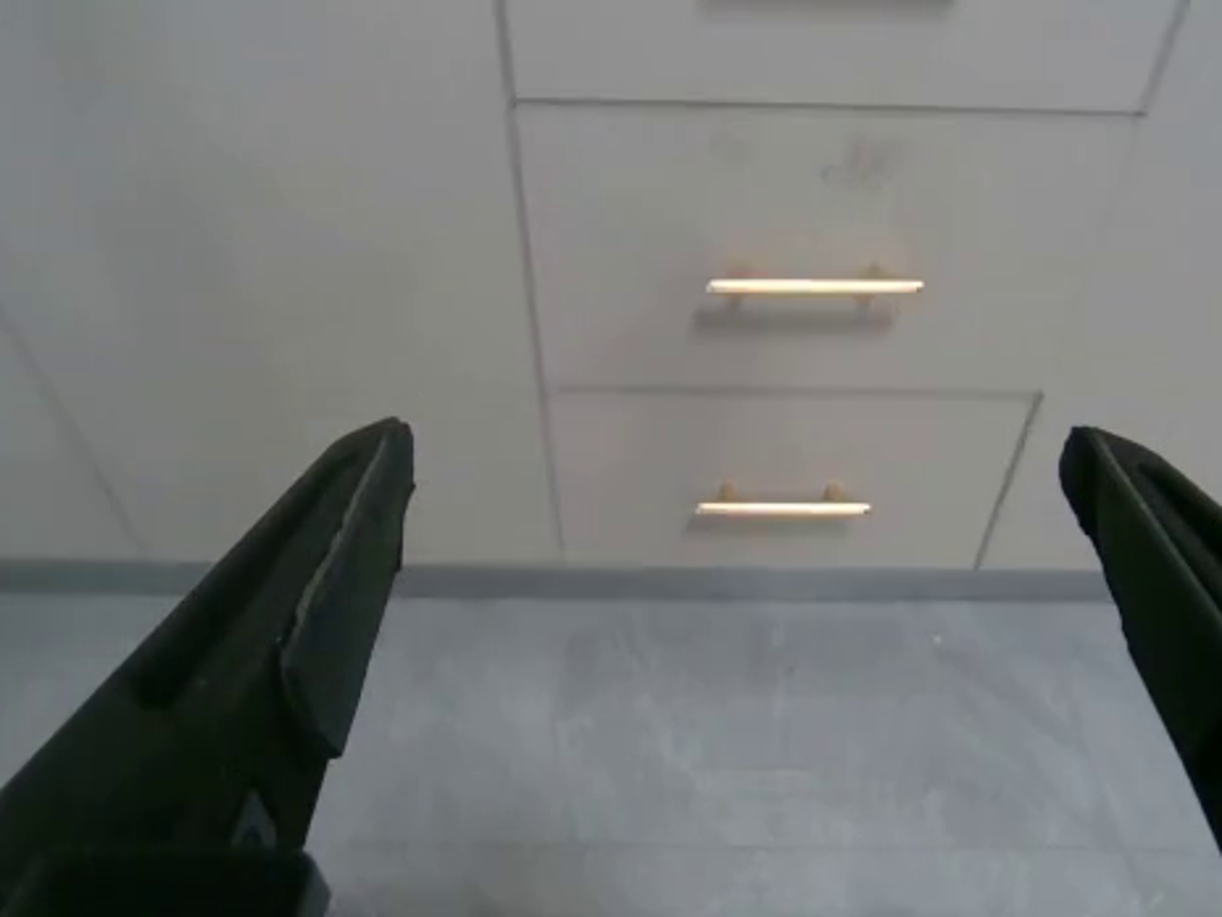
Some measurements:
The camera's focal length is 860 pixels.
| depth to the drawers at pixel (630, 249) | 64.4 cm |
